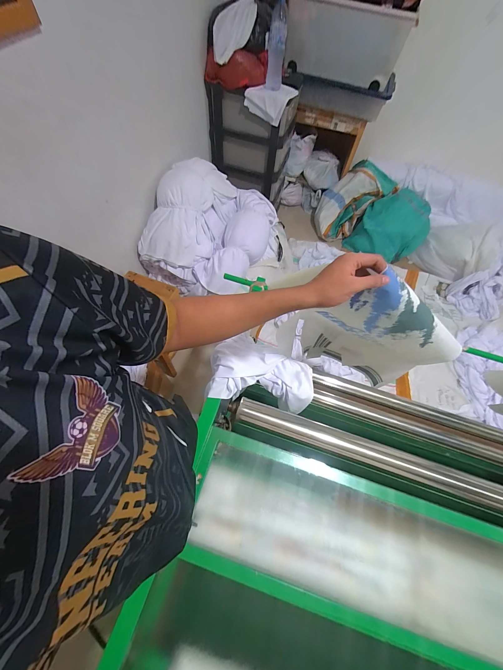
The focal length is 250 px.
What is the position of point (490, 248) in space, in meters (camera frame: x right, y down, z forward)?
(1.549, -0.561, 1.634)

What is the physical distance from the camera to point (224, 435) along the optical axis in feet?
2.215

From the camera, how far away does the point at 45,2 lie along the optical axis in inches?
22.15

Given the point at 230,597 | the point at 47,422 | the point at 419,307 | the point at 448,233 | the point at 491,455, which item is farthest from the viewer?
the point at 448,233

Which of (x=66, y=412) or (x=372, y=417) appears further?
(x=372, y=417)

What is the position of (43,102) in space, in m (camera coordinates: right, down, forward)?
(-0.548, -0.614, 0.664)

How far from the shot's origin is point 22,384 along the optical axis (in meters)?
0.165

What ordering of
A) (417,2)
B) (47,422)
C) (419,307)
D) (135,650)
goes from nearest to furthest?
(47,422)
(419,307)
(135,650)
(417,2)

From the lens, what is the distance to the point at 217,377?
0.734 meters

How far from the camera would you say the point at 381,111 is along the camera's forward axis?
5.255ft

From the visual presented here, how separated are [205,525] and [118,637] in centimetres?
30.7

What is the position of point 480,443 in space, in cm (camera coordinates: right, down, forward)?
(72.5, 34.4, 79.5)

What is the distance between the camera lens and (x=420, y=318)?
548 mm

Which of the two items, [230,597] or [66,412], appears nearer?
[66,412]

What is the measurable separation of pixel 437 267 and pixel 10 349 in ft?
8.004

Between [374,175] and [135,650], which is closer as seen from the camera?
[135,650]

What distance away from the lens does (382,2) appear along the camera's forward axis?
129.2 cm

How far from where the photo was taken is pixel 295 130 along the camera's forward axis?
1821mm

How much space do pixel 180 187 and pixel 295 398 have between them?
1.126 metres

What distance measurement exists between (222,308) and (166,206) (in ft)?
3.504

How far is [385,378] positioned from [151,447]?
955 millimetres

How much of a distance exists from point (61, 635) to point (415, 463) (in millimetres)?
757

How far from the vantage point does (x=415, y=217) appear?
175.7cm
